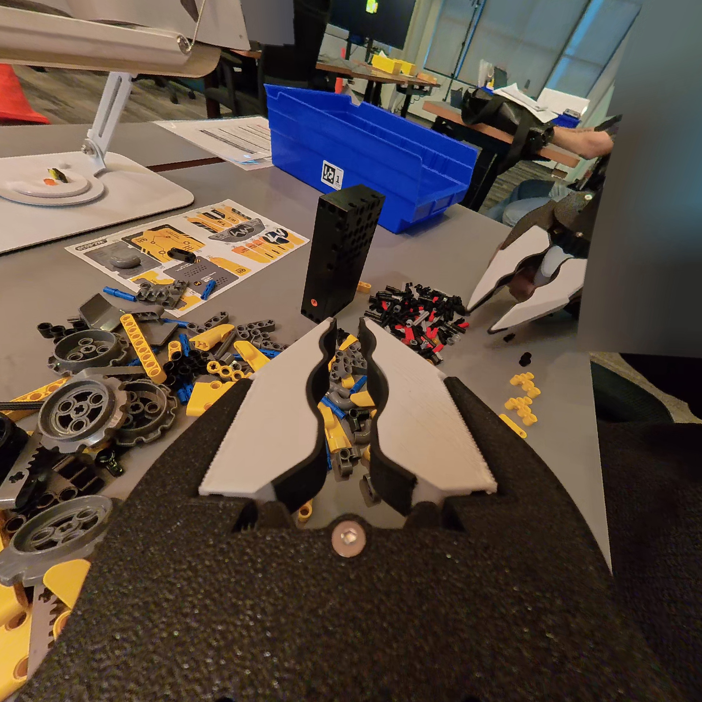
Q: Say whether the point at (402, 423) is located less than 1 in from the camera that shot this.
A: No.
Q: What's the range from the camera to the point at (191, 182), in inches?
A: 15.5 in.
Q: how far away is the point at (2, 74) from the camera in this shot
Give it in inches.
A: 66.5 in.
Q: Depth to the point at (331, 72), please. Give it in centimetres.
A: 238.0 cm.
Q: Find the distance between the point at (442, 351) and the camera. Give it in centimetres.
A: 28.3 cm.
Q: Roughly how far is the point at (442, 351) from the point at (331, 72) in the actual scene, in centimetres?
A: 308.4 cm.
